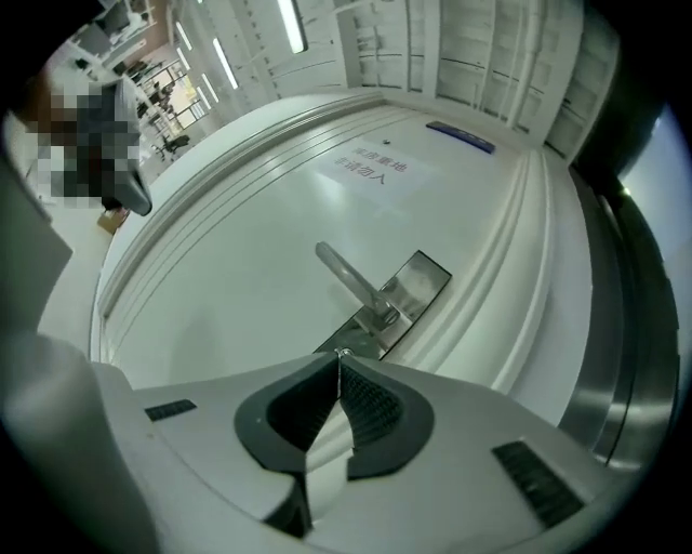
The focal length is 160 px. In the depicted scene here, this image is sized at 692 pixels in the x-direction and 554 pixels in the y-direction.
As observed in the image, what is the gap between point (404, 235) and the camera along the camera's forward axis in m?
0.277

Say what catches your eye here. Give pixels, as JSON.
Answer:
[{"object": "small key", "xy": [344, 352]}]

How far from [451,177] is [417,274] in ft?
1.035

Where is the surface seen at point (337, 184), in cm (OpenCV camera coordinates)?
(-1.8, -22.0, 36.3)

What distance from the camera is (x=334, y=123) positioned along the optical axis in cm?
59.1

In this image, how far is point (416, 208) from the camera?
0.996 feet

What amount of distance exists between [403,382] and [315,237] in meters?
0.275

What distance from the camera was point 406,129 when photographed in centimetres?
50.0

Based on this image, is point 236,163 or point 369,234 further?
point 236,163

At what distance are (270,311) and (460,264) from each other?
1.052 ft

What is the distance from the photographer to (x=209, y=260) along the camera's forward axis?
1.029 feet

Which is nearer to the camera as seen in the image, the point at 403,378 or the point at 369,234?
the point at 403,378

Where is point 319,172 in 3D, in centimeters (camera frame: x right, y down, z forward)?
(-7.0, -28.0, 39.8)

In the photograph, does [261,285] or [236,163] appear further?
[236,163]

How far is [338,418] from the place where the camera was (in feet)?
0.523

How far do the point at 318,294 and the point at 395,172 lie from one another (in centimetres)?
35.5

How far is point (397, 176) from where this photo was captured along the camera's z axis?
0.355 m

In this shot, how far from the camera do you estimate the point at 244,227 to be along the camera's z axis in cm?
34.0
